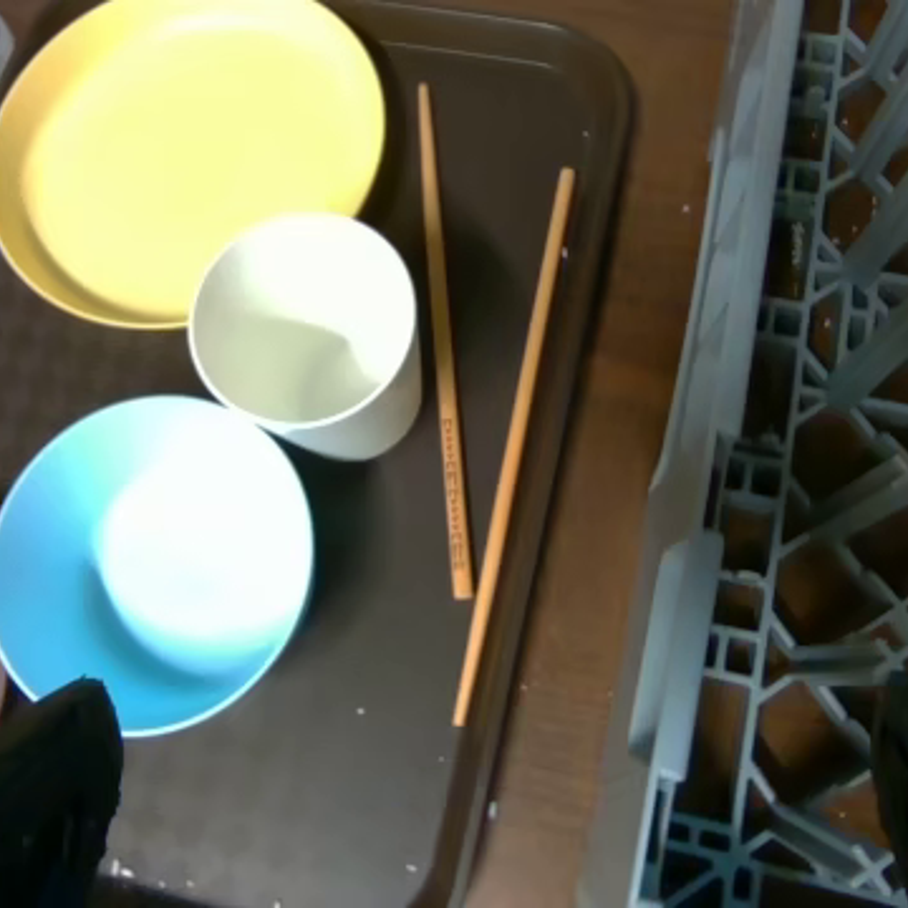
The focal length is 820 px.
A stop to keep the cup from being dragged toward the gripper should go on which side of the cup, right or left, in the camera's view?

Right

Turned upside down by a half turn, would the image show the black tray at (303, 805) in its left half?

No

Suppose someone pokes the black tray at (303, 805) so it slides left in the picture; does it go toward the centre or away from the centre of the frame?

Away from the centre

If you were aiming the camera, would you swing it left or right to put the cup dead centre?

Left

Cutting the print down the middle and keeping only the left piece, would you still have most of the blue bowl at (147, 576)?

Yes

